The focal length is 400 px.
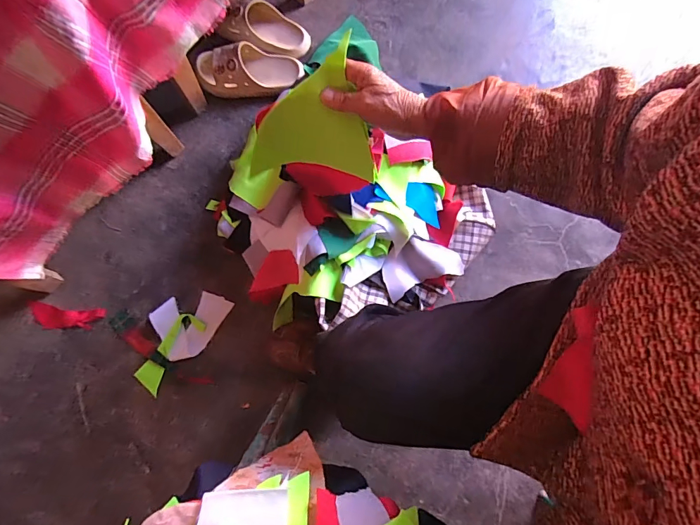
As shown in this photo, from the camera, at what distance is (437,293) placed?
0.720m

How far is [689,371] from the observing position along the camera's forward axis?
0.649ft

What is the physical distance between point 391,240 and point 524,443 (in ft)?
1.344

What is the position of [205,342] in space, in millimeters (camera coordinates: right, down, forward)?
(-269, 148, 750)

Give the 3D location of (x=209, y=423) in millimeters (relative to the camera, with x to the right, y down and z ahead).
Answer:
(-250, 286, 719)

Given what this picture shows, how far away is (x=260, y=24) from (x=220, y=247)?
1.575 feet

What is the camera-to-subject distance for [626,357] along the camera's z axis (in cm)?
22.7

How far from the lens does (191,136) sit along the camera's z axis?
0.827m

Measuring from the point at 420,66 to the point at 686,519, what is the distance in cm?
87.5

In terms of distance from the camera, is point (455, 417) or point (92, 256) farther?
point (92, 256)

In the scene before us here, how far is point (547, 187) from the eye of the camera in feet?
1.352

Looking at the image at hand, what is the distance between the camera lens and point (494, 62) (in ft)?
2.897

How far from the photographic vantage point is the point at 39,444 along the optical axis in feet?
2.339

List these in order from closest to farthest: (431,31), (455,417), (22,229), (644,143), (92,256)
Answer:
(644,143), (455,417), (22,229), (92,256), (431,31)

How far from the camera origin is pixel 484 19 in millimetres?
893

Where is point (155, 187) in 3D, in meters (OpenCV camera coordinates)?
(-0.391, -0.151, 0.815)

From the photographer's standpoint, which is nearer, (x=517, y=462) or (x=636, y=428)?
(x=636, y=428)

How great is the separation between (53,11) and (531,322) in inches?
21.05

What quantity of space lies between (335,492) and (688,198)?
298mm

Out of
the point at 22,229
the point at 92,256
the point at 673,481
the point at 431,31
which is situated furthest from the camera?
the point at 431,31

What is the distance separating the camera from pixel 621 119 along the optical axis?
319 mm

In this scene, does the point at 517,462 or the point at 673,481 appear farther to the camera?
the point at 517,462

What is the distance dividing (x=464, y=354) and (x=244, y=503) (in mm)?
204
